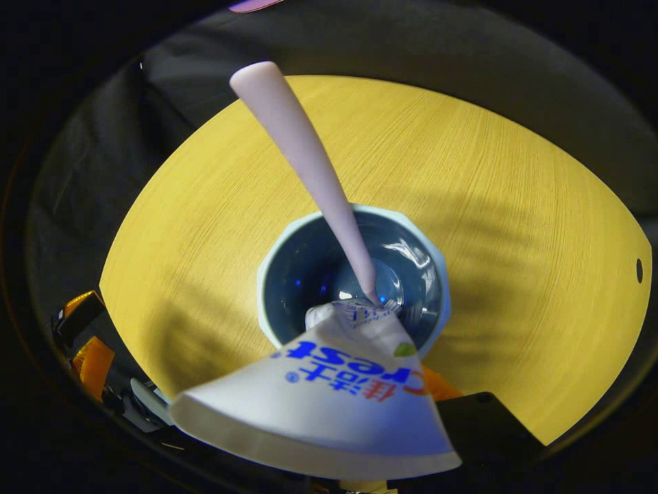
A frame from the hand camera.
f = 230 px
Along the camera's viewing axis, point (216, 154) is 30.3 centimeters out.
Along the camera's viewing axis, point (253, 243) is 23.3 centimeters out.
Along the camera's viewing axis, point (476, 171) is 23.0 centimeters out.
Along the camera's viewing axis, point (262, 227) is 23.7 centimeters out.
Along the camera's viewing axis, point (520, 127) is 22.8 centimeters out.
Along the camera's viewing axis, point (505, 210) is 20.9 centimeters out.
